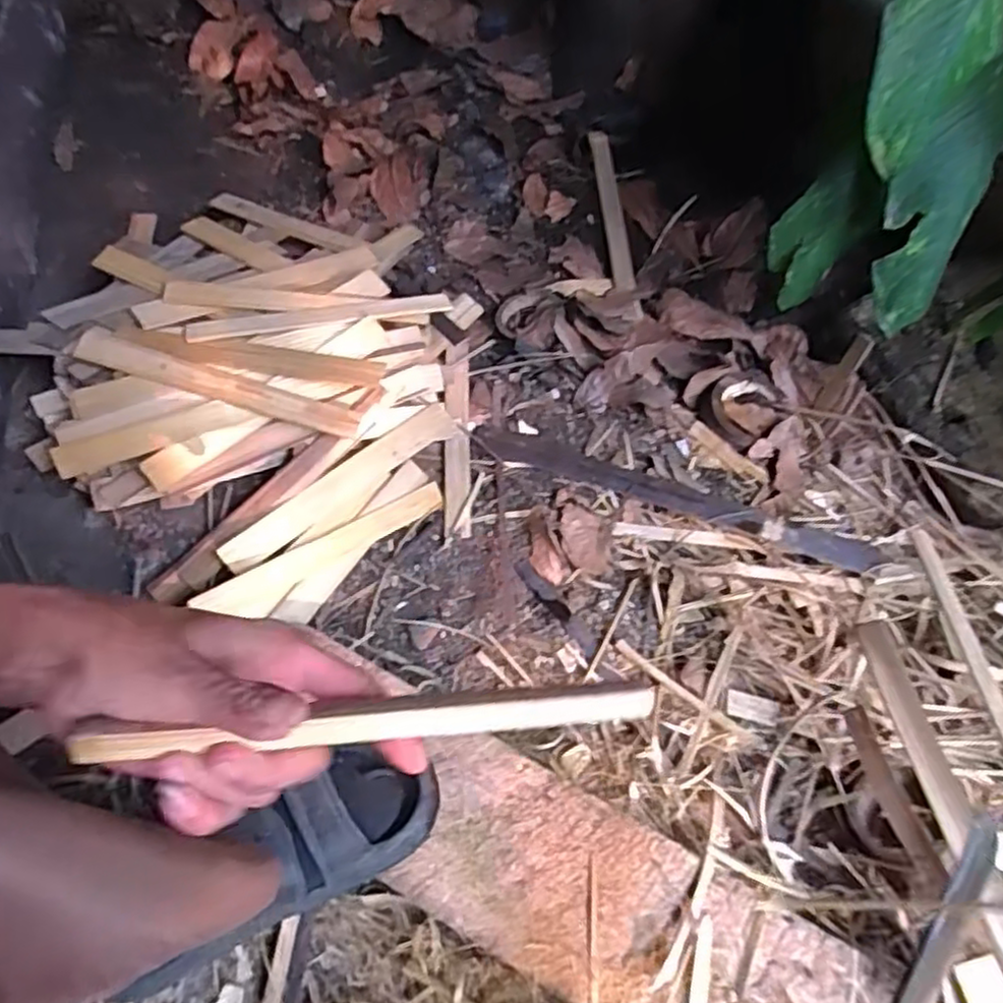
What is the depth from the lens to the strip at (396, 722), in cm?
29.8
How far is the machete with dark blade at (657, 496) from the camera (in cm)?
68.2
